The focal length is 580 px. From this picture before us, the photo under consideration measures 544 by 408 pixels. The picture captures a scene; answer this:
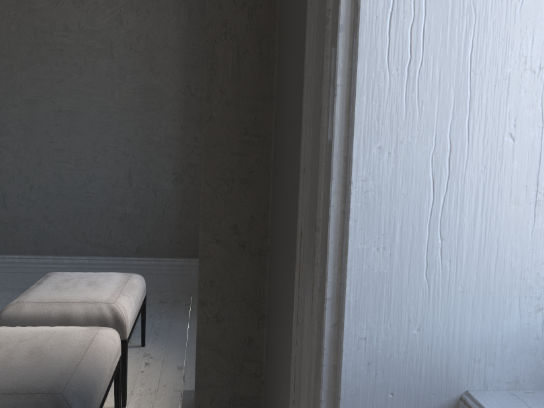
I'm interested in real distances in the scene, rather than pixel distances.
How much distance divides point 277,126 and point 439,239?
86 centimetres

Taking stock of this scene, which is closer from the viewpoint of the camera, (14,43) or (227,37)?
(227,37)

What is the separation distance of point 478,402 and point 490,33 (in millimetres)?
468

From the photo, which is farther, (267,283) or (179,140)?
(179,140)

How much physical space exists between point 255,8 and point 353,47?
931 millimetres

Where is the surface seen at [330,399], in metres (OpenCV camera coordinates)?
(0.08, 0.26, 0.78)

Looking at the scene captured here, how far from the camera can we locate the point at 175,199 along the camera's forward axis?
4.64 m

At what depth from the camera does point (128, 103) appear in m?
4.52

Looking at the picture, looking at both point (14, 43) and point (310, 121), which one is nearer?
point (310, 121)

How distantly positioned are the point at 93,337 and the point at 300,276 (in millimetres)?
1558

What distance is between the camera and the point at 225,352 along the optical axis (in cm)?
168

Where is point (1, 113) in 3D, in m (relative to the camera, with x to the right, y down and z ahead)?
(-2.05, -0.69, 4.43)

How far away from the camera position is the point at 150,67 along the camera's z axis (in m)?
4.51

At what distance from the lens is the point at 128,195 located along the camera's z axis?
460 centimetres

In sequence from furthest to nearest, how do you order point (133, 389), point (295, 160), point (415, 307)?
point (133, 389) → point (295, 160) → point (415, 307)

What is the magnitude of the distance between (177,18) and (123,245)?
182 cm

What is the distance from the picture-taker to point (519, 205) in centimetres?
76

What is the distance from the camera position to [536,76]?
746 mm

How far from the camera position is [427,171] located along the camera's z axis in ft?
2.44

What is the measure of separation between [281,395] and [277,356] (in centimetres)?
11

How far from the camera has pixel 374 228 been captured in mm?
744

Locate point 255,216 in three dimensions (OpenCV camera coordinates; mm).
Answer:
(-47, 36, 1647)

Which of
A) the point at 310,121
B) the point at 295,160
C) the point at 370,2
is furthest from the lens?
the point at 295,160
